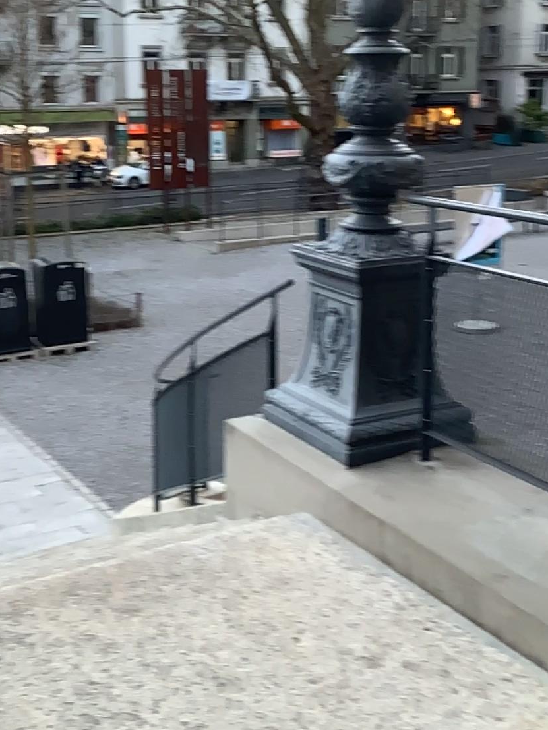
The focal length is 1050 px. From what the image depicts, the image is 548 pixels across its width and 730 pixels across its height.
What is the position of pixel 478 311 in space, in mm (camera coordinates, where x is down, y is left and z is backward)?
(-187, -710, -3651)

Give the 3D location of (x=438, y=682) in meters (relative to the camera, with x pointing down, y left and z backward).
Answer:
(0.84, -0.44, -2.90)

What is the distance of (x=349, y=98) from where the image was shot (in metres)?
3.94

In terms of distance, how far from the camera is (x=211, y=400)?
4.56 meters

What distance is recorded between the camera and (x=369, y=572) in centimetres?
351

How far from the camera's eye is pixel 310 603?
3342 mm

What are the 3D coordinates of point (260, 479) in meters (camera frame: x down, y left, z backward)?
(0.45, 0.05, -4.24)

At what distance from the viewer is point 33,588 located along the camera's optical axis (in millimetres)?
3398

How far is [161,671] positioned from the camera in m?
2.98

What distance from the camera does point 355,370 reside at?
4.05m

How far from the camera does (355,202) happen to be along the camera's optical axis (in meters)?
4.03

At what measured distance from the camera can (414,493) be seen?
12.2ft
